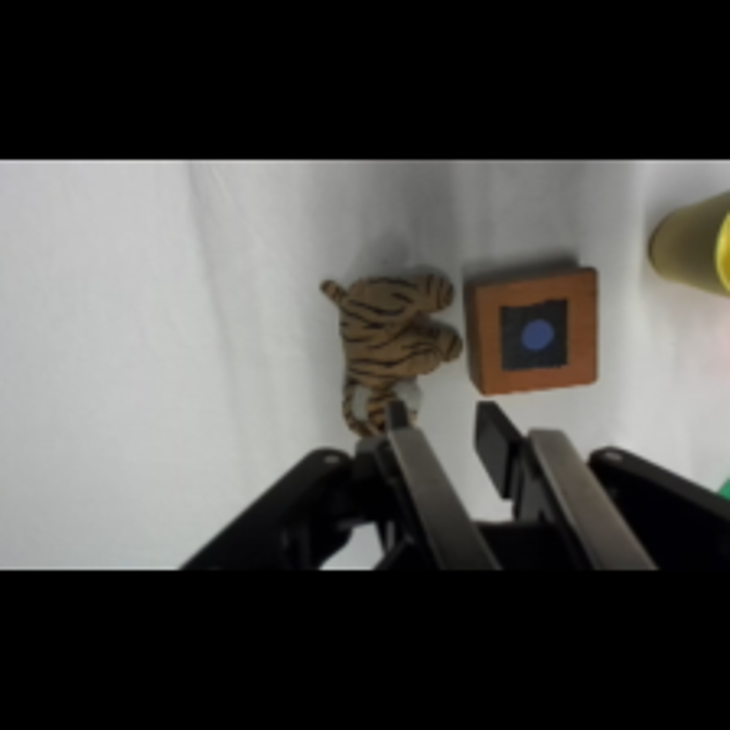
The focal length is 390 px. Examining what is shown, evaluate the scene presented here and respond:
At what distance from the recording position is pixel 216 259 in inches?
13.03

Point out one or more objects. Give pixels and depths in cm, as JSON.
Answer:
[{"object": "striped tan toy", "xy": [392, 347], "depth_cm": 27.7}, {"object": "white table", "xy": [164, 360], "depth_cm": 35.6}]

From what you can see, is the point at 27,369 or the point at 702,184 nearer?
the point at 702,184

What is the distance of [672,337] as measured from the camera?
33.1 cm

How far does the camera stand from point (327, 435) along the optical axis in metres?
0.37

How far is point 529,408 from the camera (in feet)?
1.16

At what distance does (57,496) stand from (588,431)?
52.0cm

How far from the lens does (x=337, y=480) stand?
0.10m

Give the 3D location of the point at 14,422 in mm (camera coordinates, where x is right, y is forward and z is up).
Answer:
(-337, 378, -50)

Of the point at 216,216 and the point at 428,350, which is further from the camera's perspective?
the point at 216,216

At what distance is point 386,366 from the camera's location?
0.28 m

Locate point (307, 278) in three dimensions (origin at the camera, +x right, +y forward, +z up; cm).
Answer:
(-4.9, 33.2, 7.7)

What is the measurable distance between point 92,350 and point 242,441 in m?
0.16

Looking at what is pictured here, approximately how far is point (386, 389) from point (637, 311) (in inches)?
8.70

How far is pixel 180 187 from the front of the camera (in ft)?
1.04

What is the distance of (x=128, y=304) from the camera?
0.34m

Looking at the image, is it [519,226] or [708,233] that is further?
[519,226]

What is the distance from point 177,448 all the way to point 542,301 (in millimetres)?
348
